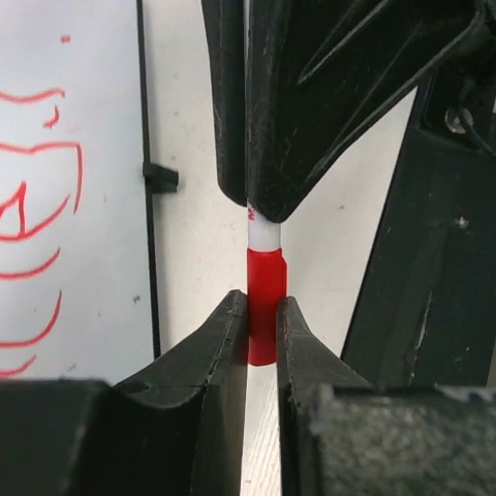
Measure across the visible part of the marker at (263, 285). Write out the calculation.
Actual span ≈ 1.3 cm
Endpoints: (247, 285), (286, 285)
Apparent span = 286 - 247 = 39 px
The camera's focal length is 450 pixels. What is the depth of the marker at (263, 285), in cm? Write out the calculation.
Distance = focal length · actual span / apparent span = 450 · 1.3 / 39 = 15.0 cm
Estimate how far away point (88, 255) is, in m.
0.304
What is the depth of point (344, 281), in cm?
39.5
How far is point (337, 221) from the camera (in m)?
0.407
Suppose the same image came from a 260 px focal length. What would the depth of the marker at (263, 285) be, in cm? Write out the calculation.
Distance = focal length · actual span / apparent span = 260 · 1.3 / 39 = 8.7 cm
